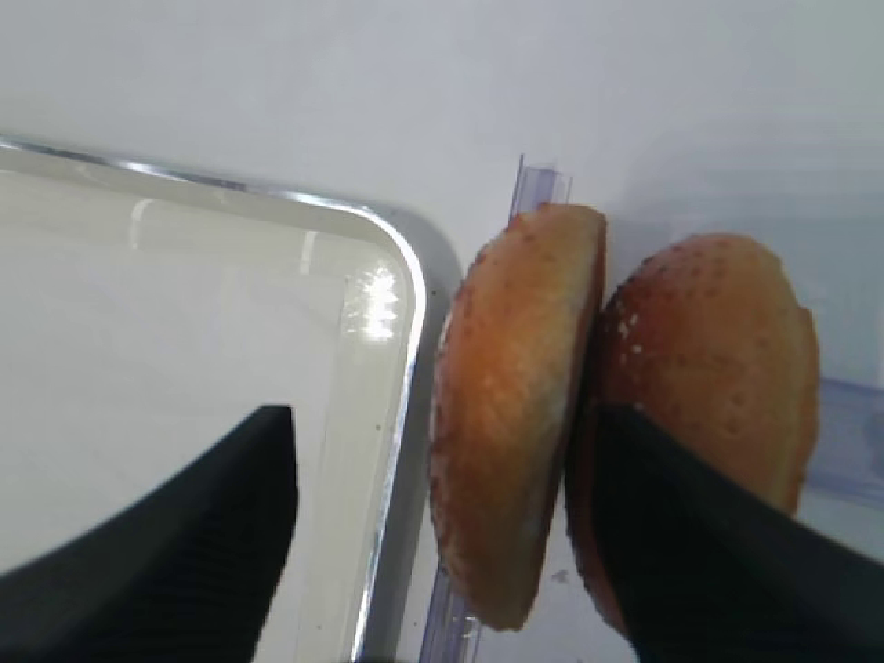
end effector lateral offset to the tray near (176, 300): left: 9 cm
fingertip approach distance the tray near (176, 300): 12 cm
